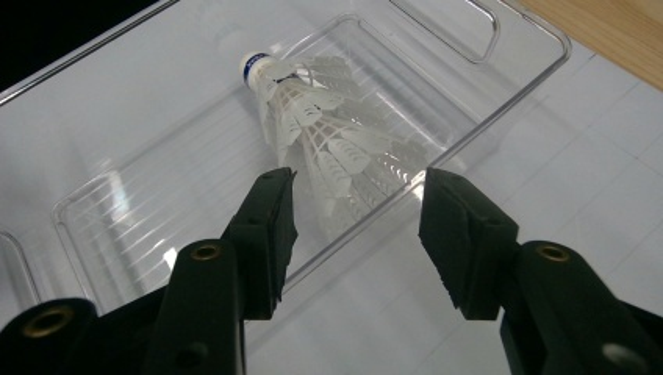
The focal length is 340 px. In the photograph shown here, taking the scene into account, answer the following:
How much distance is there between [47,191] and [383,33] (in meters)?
0.263

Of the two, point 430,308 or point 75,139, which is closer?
point 430,308

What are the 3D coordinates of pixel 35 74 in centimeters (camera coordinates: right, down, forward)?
(-24.0, -9.2, 27.4)

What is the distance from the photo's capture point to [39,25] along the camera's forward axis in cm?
28.7

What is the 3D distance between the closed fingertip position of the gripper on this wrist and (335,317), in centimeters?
9.4

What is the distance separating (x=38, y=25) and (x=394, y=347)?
1.228ft

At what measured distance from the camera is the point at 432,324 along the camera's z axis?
17.5 centimetres

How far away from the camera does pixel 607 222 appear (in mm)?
186

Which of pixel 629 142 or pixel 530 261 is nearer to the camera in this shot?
pixel 530 261

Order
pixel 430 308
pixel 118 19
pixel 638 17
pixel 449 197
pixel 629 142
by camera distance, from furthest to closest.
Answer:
pixel 118 19, pixel 638 17, pixel 629 142, pixel 430 308, pixel 449 197

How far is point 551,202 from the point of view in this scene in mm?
193

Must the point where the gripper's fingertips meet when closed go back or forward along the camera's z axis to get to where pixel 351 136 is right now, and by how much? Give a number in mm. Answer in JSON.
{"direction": "forward", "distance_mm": 46}

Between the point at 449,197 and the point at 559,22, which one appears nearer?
the point at 449,197

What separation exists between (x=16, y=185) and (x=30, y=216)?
0.030 metres

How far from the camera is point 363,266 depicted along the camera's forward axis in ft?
0.624

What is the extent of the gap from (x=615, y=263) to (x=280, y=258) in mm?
189

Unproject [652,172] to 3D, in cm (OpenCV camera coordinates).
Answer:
(18.5, -0.8, 19.4)

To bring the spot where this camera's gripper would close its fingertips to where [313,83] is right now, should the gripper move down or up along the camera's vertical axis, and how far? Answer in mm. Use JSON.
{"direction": "up", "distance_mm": 62}

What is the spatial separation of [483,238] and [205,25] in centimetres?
28.2

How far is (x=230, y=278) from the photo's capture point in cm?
6.4

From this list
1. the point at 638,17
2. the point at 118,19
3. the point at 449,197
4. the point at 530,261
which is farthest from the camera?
the point at 118,19

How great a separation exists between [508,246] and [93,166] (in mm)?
262

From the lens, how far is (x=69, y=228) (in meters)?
0.218

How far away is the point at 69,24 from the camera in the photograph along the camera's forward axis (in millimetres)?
290

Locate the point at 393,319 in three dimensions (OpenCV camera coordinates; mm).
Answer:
(33, 70, 178)

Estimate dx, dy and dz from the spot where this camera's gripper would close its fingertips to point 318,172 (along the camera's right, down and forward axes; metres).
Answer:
(-0.015, -0.013, 0.049)

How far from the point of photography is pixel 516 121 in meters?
0.215
